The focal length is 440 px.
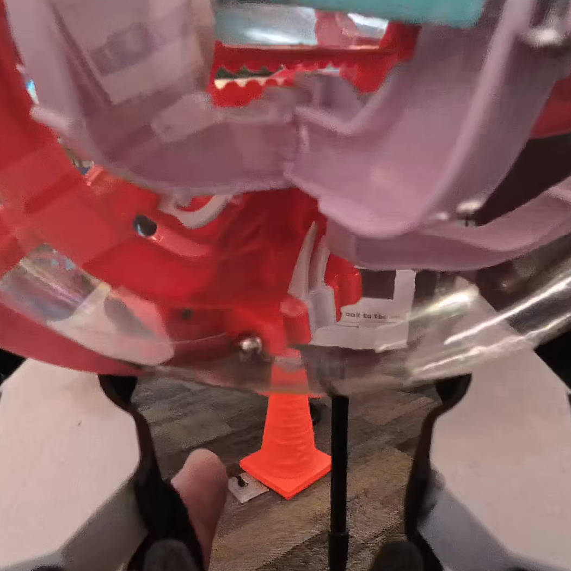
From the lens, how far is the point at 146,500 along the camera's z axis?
0.227 feet

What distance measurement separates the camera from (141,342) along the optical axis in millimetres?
73

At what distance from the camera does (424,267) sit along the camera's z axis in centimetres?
6.2

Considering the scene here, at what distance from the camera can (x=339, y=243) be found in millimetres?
62

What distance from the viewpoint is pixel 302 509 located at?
60.36 inches

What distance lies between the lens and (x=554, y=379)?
3.41 inches

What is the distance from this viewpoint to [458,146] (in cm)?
4.6

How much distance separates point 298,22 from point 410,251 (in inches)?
1.22

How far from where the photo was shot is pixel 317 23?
5.3cm

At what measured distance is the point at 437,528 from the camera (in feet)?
0.218

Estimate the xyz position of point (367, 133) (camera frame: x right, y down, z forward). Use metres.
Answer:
(0.009, -0.017, 0.051)

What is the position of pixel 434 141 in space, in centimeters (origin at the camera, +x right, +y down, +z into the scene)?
(1.6, -1.5, 4.7)

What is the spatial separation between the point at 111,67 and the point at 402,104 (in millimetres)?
31

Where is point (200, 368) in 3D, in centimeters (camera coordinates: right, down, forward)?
(-1.6, 1.6, 8.1)
